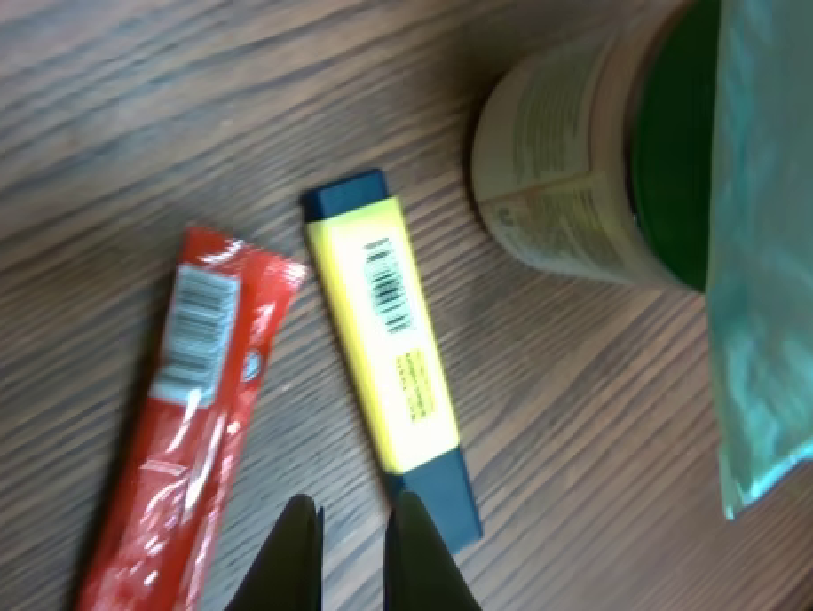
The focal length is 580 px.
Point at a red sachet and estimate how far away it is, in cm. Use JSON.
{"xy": [236, 283], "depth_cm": 14.5}
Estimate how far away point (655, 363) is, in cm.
21.5
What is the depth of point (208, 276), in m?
0.14
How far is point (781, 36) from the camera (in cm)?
8.6
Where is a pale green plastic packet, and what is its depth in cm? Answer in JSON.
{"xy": [810, 311], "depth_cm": 8.8}
